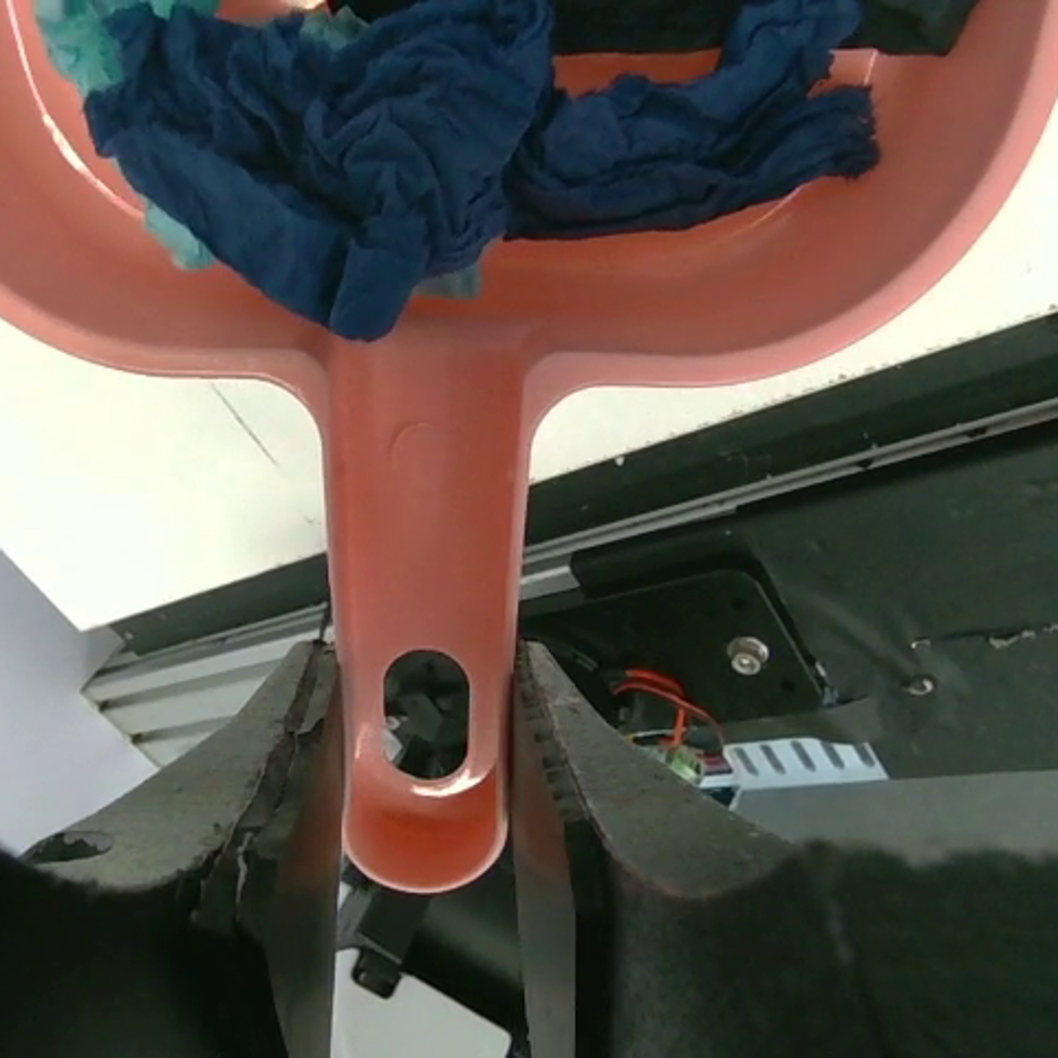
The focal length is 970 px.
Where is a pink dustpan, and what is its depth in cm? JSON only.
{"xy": [706, 307], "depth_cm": 12.1}
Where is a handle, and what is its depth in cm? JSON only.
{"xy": [426, 424], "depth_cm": 11.7}
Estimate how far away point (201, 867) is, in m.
0.061
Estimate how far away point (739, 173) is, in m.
0.119
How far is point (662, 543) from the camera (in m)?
0.328
